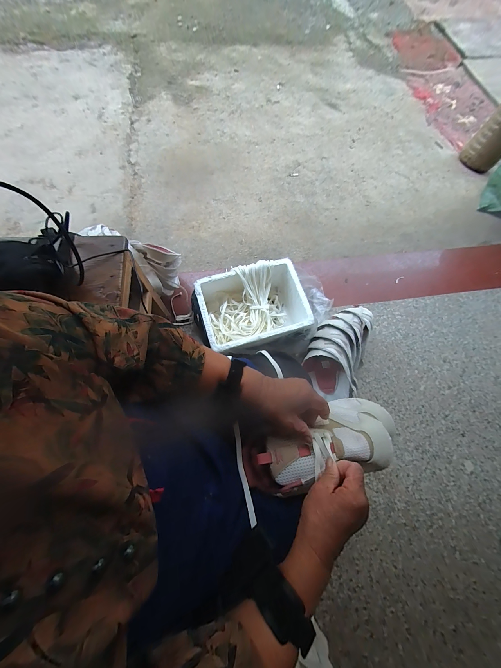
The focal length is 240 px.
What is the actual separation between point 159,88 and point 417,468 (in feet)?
8.203

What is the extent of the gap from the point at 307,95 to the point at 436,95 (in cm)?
104.0

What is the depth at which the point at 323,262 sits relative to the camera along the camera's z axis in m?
1.049

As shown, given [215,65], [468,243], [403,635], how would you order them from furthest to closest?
[215,65]
[468,243]
[403,635]

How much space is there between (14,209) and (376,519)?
196.5 cm

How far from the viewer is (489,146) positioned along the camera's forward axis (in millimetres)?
1369

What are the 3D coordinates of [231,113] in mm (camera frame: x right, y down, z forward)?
(-122, -1386, 1509)

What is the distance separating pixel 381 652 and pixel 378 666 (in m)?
0.033

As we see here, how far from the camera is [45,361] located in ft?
0.613

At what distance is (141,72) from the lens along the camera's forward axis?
164.6 centimetres

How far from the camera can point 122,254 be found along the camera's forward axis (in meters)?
0.509

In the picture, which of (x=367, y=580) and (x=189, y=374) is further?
(x=367, y=580)

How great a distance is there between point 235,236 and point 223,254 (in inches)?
4.83

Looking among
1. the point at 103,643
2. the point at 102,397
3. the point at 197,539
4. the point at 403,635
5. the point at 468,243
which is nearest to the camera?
the point at 103,643

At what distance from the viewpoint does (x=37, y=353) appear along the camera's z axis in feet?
0.600

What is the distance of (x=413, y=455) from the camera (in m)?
0.830

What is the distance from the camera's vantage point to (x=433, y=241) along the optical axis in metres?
1.178

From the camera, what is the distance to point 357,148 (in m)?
1.467

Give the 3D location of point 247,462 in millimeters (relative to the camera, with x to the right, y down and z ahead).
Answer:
(-5, 218, 406)

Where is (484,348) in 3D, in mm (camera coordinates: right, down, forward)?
(954, 58, 980)

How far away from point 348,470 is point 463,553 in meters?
0.867

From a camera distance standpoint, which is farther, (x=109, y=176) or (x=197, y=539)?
(x=109, y=176)

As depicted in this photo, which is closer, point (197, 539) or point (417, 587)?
point (197, 539)
